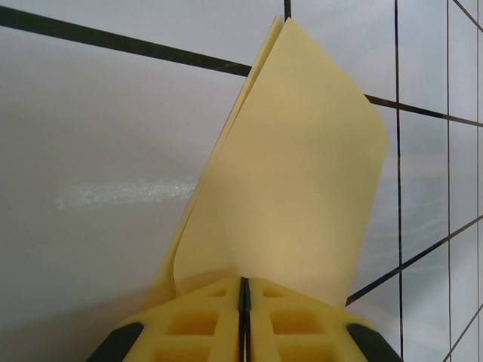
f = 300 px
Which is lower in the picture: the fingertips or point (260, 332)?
point (260, 332)
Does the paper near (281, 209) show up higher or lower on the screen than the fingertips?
higher
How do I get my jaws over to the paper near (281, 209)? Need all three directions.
right 1.4cm, then up 1.4cm, then forward 2.7cm
